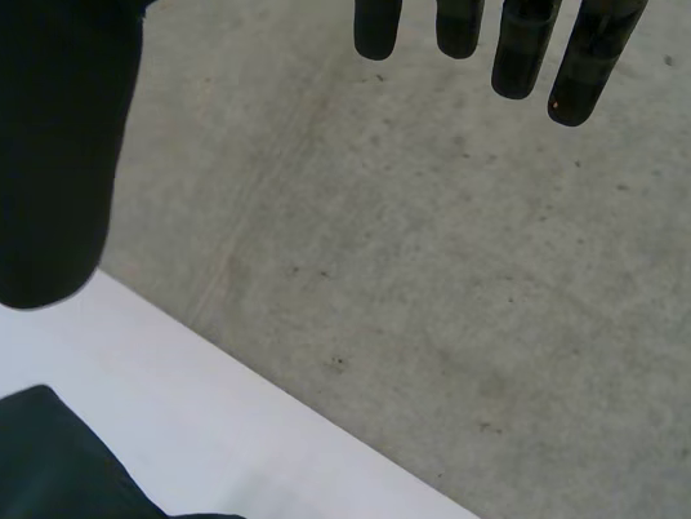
- camera to pixel (x=387, y=359) distance pls
Tell me briefly.
- About 67.0 cm from the camera.
- distance from camera to pixel (x=213, y=242)? Answer in a sentence.
- Its depth is about 70.8 cm.
- At what distance from the camera does pixel (x=215, y=131) appear? Tell me briefly.
- 69.2 cm, roughly.
- Let me know the depth of pixel (x=156, y=137). Answer in a sentence.
- The depth is 71.2 cm.
- I want to know how far pixel (x=659, y=40) is from the camera. Tell me briefly.
- 56.3 cm, roughly.
